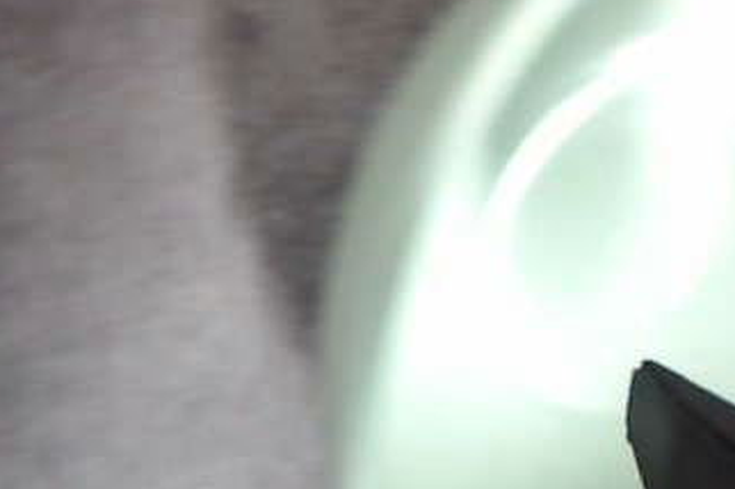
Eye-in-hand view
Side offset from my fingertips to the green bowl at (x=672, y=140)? right by 6.3cm
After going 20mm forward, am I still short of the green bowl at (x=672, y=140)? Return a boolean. true
